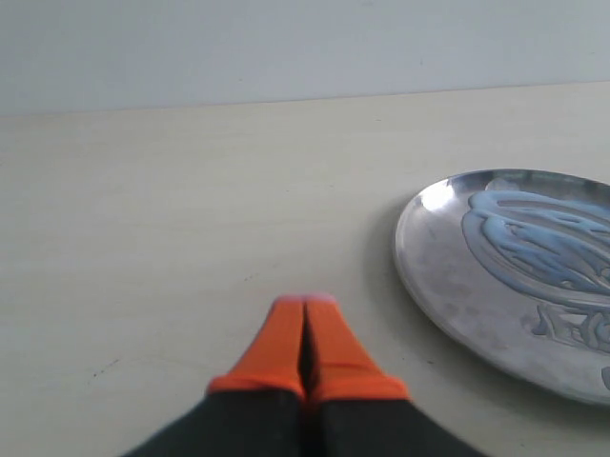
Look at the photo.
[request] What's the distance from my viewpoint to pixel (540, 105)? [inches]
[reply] 24.0
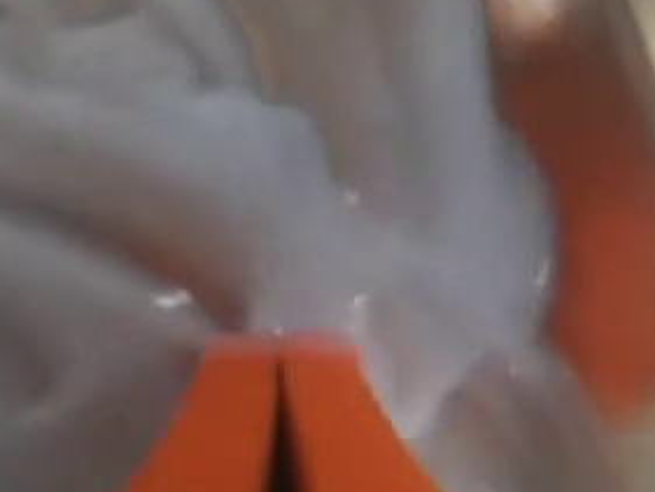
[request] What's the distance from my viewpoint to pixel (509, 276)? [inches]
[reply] 5.0
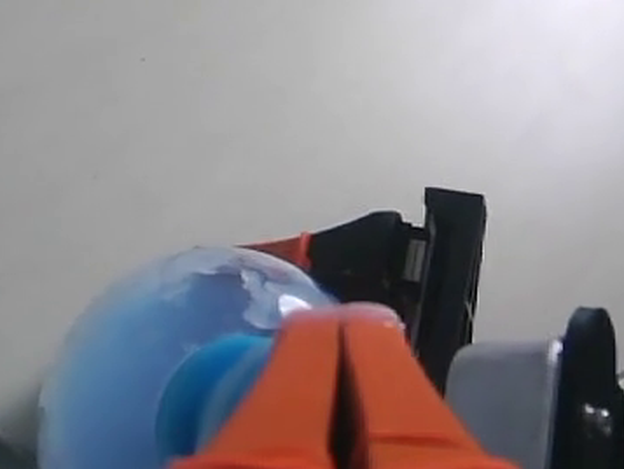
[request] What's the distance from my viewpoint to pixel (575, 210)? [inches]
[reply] 19.6
